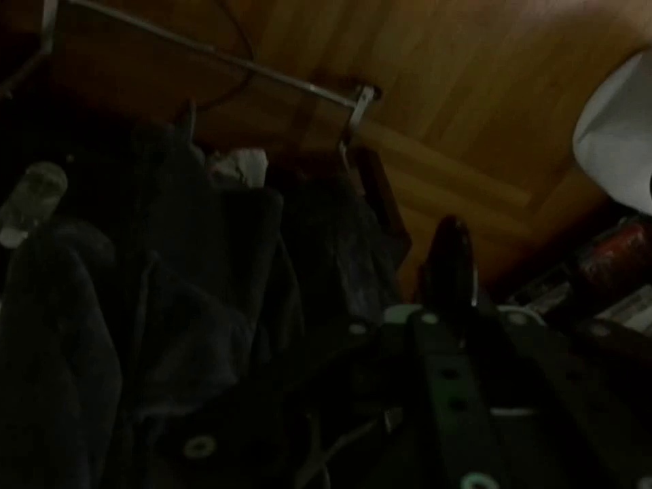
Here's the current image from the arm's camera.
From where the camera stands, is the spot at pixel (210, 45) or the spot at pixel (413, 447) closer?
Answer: The spot at pixel (413, 447).
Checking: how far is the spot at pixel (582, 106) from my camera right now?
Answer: Roughly 1.51 m.
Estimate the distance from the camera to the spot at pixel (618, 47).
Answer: Roughly 1.41 m.
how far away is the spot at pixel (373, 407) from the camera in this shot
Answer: Roughly 0.12 m.
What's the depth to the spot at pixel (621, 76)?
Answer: Roughly 1.44 m.
